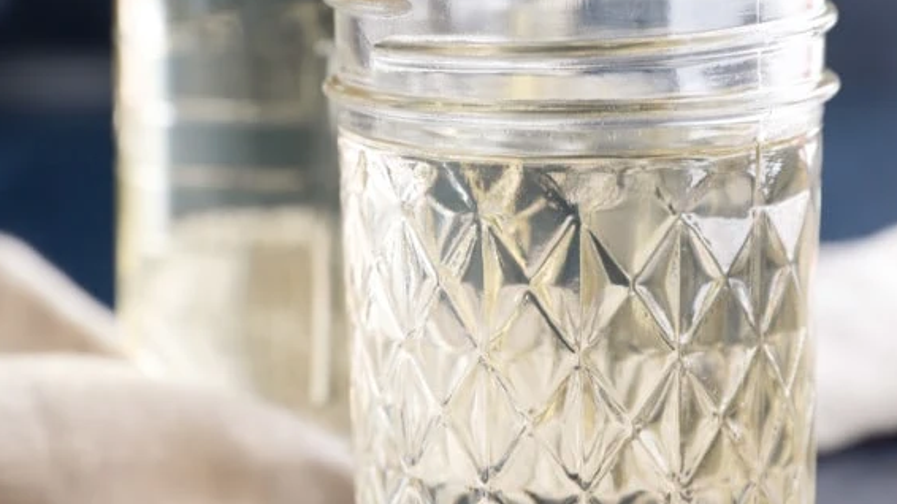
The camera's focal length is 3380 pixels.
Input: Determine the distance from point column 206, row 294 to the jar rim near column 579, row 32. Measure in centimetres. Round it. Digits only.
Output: 15
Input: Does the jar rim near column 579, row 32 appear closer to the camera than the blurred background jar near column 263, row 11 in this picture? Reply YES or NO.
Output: YES
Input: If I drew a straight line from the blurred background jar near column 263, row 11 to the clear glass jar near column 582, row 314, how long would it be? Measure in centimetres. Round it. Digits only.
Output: 14
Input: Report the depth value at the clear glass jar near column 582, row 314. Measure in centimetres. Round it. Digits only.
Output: 46
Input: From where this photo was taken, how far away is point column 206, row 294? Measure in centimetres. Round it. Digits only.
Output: 60
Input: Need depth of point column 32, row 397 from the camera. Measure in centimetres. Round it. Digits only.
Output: 56
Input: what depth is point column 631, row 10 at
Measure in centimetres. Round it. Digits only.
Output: 46
